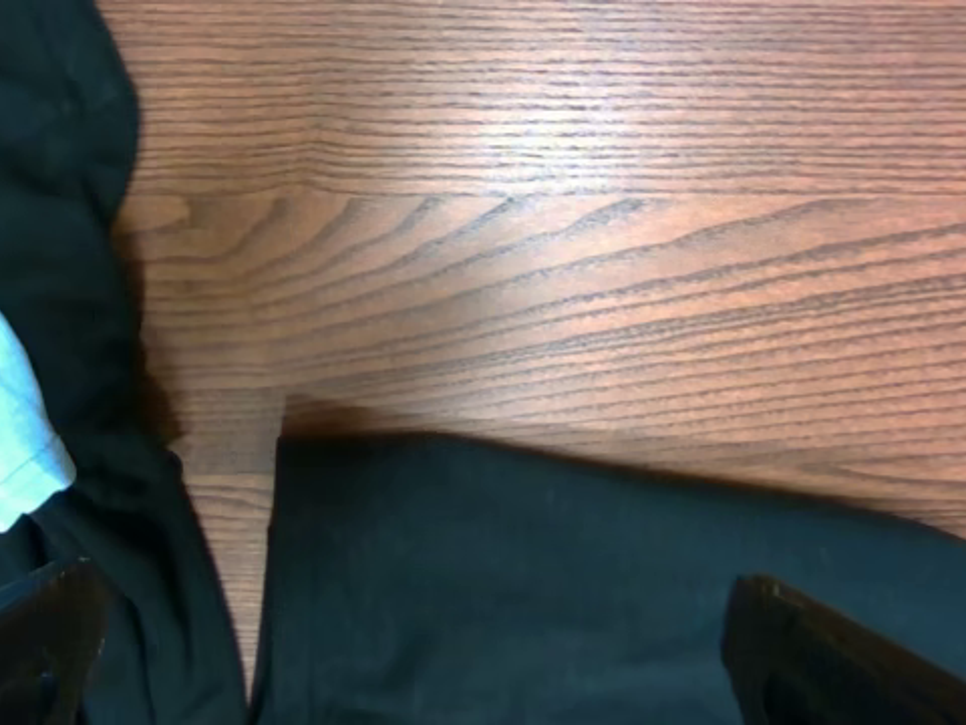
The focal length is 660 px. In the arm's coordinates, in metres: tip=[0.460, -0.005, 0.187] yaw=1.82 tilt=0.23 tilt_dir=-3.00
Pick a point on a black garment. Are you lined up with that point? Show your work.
Black garment: at (15, 63)
Going straight down, the gripper lands at: (404, 342)
Error right in the image ≈ -0.140 m
Error up in the image ≈ 0.107 m
Image right, in the arm's axes = (cos(yaw), sin(yaw)) = (cos(1.82), sin(1.82)) = (-0.247, 0.969)
Image up, in the arm's axes = (-sin(yaw), cos(yaw)) = (-0.969, -0.247)
Move = error right * image right + error up * image up = -0.140 * (-0.247, 0.969) + 0.107 * (-0.969, -0.247) = (-0.069, -0.162) m
Goal = tip + move = (0.460, -0.005) + (-0.069, -0.162) = (0.391, -0.167) m
Distance to move = sqrt((-0.069)^2 + (-0.162)^2) = 0.176 m
Lined up (within 0.02 m)? 0.176 >= 0.02, so no
